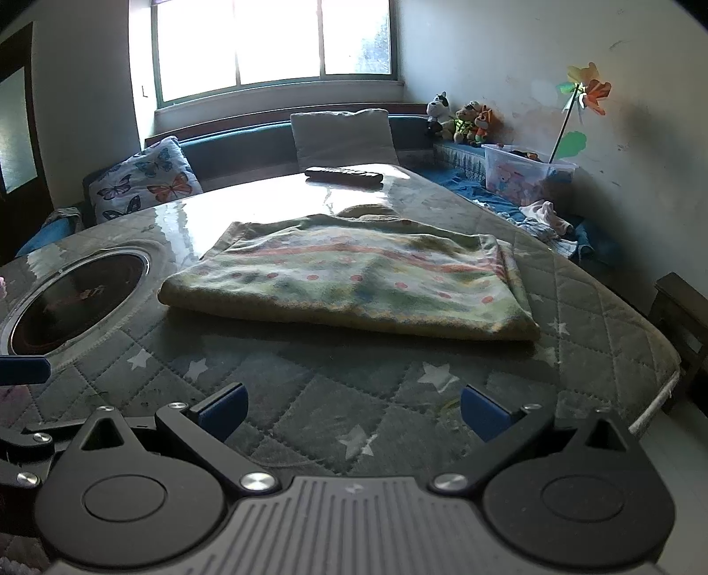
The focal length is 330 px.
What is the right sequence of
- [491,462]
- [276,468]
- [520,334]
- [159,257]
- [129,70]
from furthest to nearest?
[129,70], [159,257], [520,334], [276,468], [491,462]

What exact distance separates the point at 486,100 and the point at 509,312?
2013 mm

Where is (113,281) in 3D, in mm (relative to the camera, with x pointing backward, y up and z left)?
(-344, 33, 316)

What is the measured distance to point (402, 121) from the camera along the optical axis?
1899mm

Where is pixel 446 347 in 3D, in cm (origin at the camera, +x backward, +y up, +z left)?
(-23.5, -3.0, -6.7)

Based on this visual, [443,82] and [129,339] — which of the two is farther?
[443,82]

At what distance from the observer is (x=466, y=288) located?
0.898 ft

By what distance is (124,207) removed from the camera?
52.84 inches

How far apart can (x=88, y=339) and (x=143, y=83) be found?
7.944ft

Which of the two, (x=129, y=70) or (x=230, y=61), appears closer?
(x=129, y=70)

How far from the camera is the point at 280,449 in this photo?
17.3 cm

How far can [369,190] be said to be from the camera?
547mm

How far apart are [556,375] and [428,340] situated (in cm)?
10.2

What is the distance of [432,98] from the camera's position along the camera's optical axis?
2.127 m

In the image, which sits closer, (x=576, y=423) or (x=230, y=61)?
(x=576, y=423)

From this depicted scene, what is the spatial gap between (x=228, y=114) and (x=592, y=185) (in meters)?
2.520

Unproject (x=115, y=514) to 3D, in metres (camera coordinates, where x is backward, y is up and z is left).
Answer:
(-0.038, -0.037, 0.043)

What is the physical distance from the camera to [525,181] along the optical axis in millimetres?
1275

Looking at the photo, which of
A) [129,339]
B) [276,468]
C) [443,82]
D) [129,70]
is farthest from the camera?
[443,82]

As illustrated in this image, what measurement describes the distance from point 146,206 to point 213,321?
1552mm

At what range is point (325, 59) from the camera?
2250mm

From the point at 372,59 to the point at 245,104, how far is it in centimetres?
122.3

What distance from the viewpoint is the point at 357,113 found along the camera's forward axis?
1.743 meters
